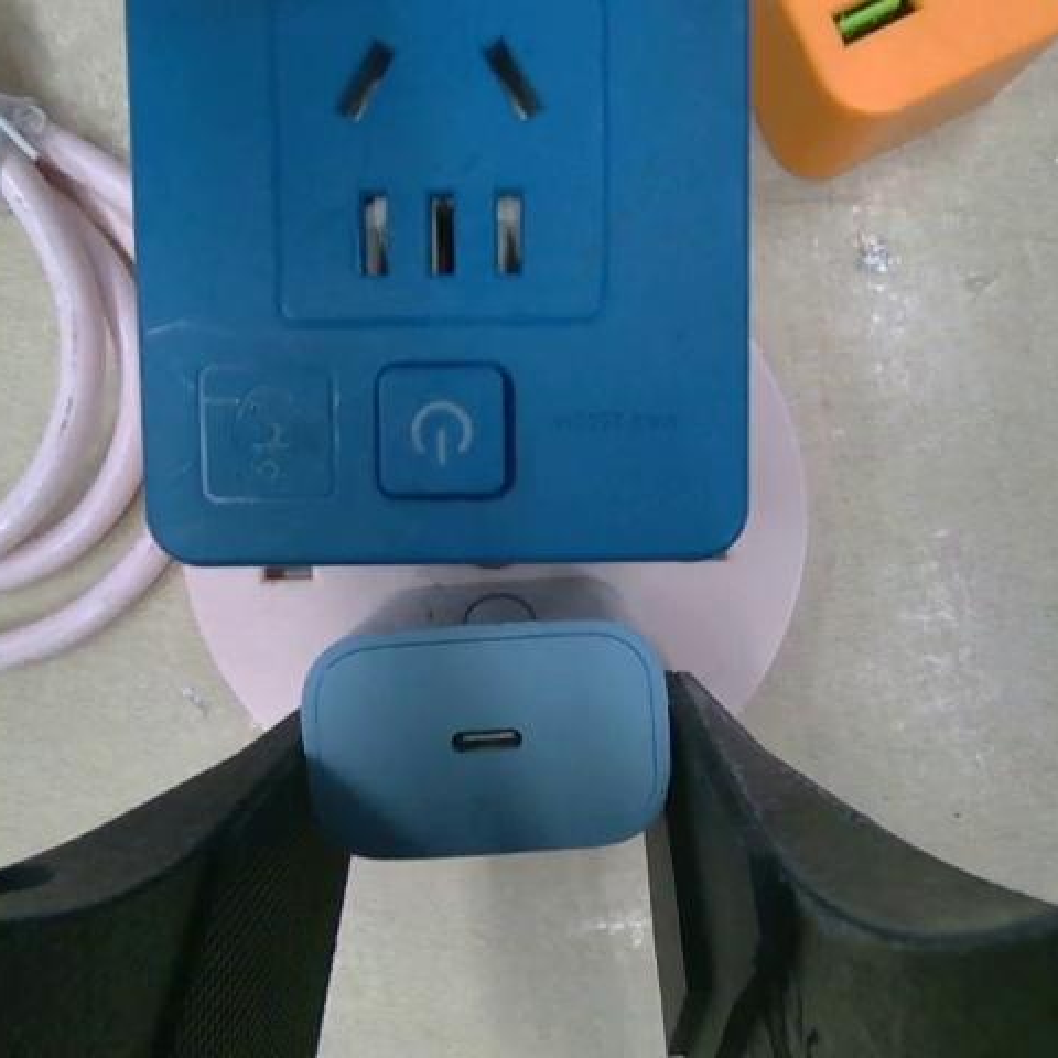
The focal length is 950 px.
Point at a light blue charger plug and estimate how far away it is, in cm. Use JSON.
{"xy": [486, 732], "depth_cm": 10.5}
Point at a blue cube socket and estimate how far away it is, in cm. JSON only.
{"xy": [439, 170], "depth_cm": 8.5}
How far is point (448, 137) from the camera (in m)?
0.09
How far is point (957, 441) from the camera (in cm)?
17.7
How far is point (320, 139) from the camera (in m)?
0.09
